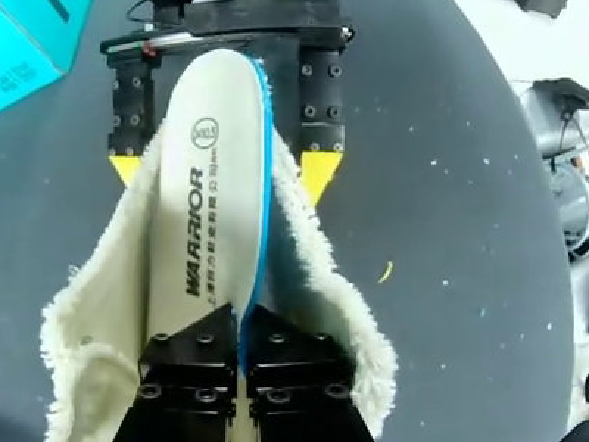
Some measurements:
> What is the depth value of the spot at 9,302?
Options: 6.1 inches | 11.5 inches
6.1 inches
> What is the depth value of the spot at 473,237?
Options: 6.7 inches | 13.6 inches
6.7 inches
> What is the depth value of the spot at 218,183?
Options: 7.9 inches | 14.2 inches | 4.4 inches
4.4 inches
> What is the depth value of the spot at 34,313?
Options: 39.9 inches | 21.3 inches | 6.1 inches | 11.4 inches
6.1 inches
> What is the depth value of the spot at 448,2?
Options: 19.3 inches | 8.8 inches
8.8 inches
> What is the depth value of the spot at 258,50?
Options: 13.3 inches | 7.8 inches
7.8 inches
